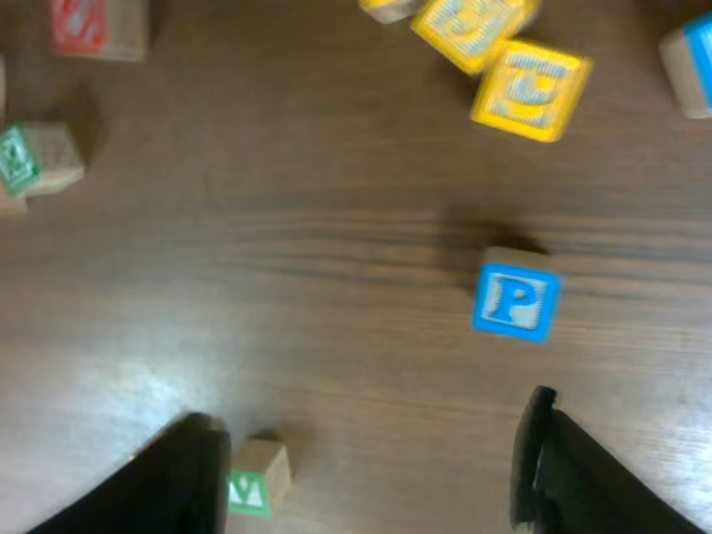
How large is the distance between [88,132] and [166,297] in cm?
10.7

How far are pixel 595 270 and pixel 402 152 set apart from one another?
0.102m

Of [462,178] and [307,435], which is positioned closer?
[462,178]

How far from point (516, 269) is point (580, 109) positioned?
0.072 metres

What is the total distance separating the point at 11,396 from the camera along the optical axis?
36.7cm

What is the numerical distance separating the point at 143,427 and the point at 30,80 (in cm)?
23.4

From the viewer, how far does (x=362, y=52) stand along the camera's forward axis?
0.219 meters

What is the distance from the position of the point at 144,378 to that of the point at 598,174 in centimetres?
29.3

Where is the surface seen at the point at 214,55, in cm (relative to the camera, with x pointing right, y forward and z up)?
(-7.1, 24.0, 10.7)

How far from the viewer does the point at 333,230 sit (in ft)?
0.813

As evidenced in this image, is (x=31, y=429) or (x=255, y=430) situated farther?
(x=31, y=429)

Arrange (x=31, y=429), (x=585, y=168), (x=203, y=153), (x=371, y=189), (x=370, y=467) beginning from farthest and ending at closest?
(x=31, y=429)
(x=370, y=467)
(x=203, y=153)
(x=371, y=189)
(x=585, y=168)

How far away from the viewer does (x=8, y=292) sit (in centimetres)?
33.4

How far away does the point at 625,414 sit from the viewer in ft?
0.757

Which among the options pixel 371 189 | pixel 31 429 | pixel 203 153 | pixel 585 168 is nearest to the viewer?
pixel 585 168

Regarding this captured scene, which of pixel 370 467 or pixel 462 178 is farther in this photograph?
pixel 370 467

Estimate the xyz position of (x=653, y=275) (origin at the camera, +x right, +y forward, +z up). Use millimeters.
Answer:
(129, 210, -4)

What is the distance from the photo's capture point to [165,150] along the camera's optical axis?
0.866 ft

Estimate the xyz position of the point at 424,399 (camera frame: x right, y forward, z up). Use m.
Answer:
(0.037, 0.260, -0.072)

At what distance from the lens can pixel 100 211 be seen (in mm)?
289

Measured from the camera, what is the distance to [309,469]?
298mm

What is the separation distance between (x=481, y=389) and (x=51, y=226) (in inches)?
11.11

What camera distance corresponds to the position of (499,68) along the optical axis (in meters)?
0.177
